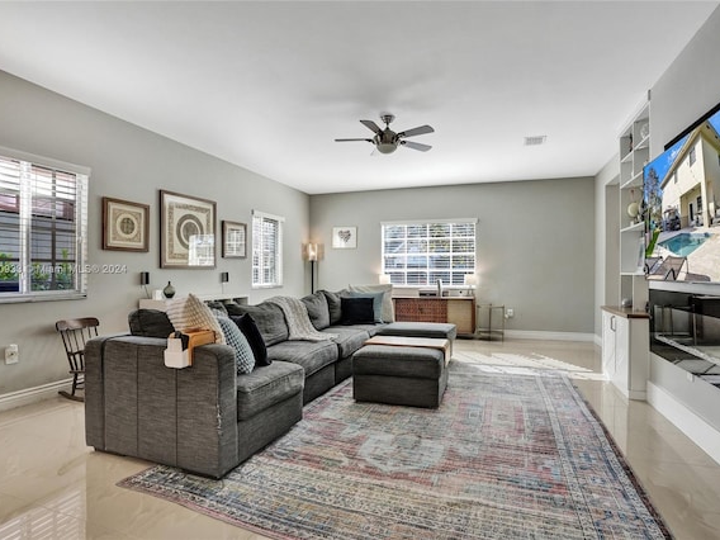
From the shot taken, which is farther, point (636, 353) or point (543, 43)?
point (636, 353)

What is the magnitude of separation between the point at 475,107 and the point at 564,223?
375 centimetres

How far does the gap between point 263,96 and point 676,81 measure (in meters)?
3.44

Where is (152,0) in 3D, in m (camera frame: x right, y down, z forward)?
(-1.26, -1.64, 2.42)

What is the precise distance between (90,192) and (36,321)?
4.35 ft

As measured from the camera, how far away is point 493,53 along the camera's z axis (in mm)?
2950

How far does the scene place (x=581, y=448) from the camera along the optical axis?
8.33ft

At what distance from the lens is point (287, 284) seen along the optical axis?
24.6 ft

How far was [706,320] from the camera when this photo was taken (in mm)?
2394

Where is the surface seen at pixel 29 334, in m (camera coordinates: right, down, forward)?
(-2.89, 0.56, 3.52)

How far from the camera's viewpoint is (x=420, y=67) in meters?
3.16

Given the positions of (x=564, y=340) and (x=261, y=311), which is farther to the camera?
(x=564, y=340)

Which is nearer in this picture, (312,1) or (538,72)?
(312,1)

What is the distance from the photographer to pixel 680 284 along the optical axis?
9.12 feet

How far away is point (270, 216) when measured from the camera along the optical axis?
694cm

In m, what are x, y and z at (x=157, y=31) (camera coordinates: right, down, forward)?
(-1.38, -1.64, 2.73)

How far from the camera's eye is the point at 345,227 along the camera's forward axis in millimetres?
8136

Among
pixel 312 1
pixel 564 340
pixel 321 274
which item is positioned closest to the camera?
pixel 312 1

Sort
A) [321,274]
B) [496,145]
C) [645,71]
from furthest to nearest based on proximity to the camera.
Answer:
[321,274]
[496,145]
[645,71]

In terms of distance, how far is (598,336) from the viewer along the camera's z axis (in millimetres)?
6178

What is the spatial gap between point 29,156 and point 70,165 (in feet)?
1.08

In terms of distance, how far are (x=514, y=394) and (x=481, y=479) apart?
168cm

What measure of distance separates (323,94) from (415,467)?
10.4 feet
